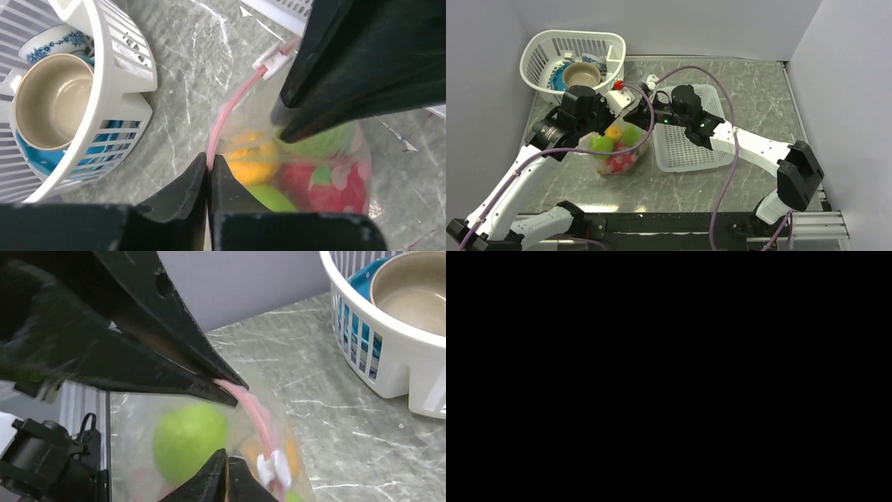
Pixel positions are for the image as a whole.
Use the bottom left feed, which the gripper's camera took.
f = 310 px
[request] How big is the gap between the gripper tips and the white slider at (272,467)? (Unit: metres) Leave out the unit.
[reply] 0.036
